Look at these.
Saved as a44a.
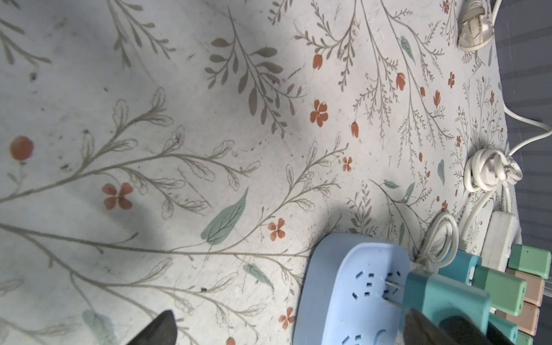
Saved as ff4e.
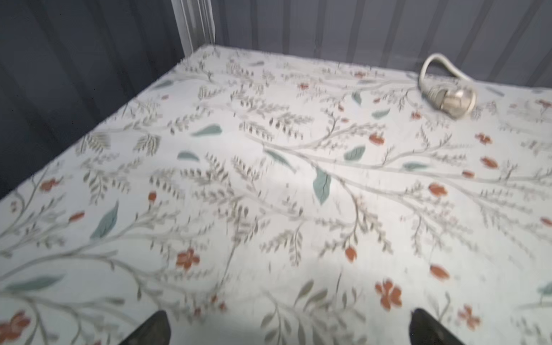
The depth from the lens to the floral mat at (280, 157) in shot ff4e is 227 mm.
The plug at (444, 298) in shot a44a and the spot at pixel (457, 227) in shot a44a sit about 206 mm from each other.
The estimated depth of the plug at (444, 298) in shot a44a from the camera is 138 mm.
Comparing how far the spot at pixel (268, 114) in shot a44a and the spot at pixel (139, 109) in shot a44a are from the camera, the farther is the spot at pixel (268, 114) in shot a44a.
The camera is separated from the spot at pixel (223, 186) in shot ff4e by 202 mm.
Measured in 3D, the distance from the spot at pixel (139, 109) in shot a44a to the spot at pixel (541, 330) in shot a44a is 1035 mm.
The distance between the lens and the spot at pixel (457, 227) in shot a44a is 296 mm.
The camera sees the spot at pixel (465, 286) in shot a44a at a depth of 141 mm.
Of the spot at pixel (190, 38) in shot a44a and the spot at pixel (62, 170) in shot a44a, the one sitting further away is the spot at pixel (190, 38) in shot a44a.
